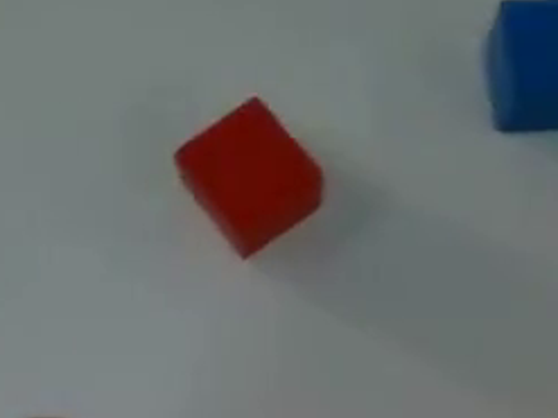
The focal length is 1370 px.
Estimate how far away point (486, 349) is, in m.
0.37
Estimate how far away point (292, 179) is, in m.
0.37
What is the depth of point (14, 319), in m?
0.39
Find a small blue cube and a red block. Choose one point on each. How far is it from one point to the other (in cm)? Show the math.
Small blue cube: at (554, 64), depth ≈ 37.3 cm
Red block: at (251, 177), depth ≈ 36.9 cm
Offset across the image ≈ 8.7 cm
Depth offset = 37.3 − 36.9 = 0.4 cm
Distance = √(offset across the image² + depth offset²) = √(8.7² + 0.4²) = 8.7 cm
